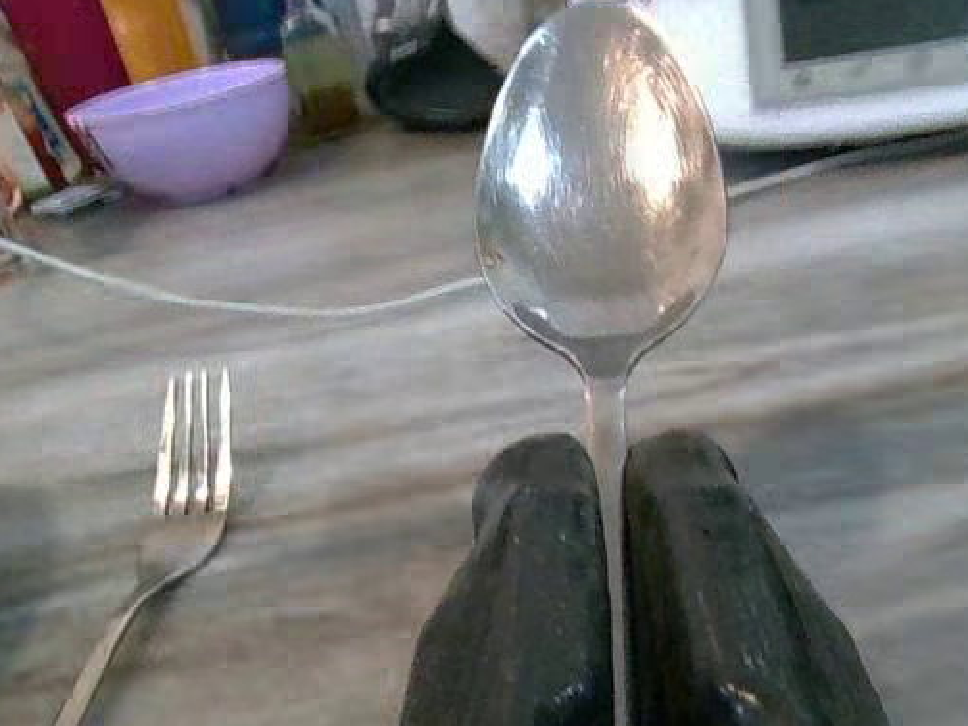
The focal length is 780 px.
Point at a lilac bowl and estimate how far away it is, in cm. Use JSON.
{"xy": [185, 137], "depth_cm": 45.7}
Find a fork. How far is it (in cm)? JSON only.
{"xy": [181, 538], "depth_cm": 19.8}
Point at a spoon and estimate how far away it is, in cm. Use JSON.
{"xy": [600, 227], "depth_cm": 11.9}
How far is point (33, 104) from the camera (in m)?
0.548
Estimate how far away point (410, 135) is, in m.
0.559
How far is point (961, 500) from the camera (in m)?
0.166
